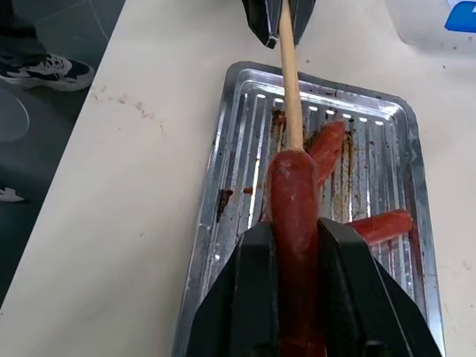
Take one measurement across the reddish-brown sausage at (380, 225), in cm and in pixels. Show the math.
Actual size ~ 1.6 cm
Endpoints: (377, 214), (385, 241)
Size in pixels = sqrt((385 - 377)**2 + (241 - 214)**2) = 28 px
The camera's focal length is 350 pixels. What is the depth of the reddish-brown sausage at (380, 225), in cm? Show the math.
Depth = focal length * actual size / size in pixels = 350 * 1.6 / 28 = 20.0 cm
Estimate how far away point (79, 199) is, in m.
0.181
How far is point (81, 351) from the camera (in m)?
0.156
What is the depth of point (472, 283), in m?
0.212
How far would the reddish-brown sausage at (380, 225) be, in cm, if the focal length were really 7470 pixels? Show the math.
Depth = focal length * actual size / size in pixels = 7470 * 1.6 / 28 = 426.9 cm
